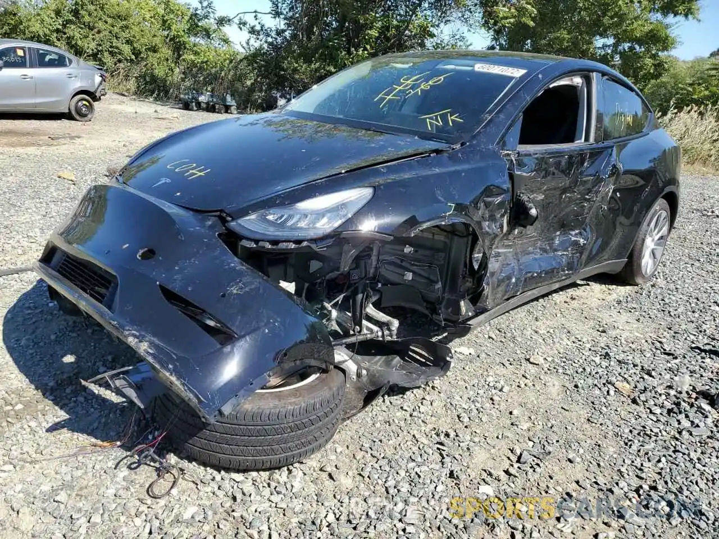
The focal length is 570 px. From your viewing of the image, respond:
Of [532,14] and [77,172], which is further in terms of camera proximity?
[532,14]

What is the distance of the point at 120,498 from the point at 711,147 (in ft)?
44.6

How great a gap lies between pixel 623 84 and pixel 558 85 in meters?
1.12

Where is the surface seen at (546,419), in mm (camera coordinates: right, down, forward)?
(987, 789, 3023)

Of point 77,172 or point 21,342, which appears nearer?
point 21,342

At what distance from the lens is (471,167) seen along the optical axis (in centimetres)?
292

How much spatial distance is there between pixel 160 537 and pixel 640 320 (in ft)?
12.1

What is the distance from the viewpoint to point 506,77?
3480mm

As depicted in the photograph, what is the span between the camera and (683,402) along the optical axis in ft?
10.7

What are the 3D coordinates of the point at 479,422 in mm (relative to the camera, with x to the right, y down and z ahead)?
(618, 785, 2943)

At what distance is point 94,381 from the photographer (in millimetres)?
2289

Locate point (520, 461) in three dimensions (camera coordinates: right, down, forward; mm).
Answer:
(750, 894, 2676)

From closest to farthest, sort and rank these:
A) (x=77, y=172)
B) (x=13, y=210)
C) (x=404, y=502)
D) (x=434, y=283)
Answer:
(x=404, y=502), (x=434, y=283), (x=13, y=210), (x=77, y=172)

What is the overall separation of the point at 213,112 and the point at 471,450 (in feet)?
51.9

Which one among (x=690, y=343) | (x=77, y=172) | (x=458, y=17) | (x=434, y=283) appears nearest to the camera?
(x=434, y=283)

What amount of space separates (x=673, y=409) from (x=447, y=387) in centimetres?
125

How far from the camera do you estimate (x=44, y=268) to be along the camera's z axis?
2760mm

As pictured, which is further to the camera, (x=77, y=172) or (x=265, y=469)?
(x=77, y=172)

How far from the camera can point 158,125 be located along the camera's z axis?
1270 cm

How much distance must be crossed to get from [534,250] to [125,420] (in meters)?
2.46

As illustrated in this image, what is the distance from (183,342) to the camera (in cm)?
211

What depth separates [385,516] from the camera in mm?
2293

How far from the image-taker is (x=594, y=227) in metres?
3.97
